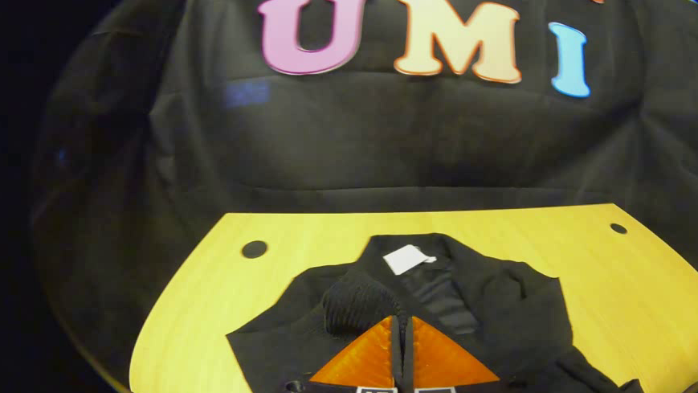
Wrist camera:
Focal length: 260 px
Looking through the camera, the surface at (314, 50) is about 0.547 metres away.
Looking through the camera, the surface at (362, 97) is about 0.590 metres away.
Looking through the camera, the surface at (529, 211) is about 0.470 metres away.
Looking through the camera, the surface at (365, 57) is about 0.543 metres away.
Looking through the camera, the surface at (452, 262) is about 0.338 metres away.
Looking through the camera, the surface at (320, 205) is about 0.720 metres away.
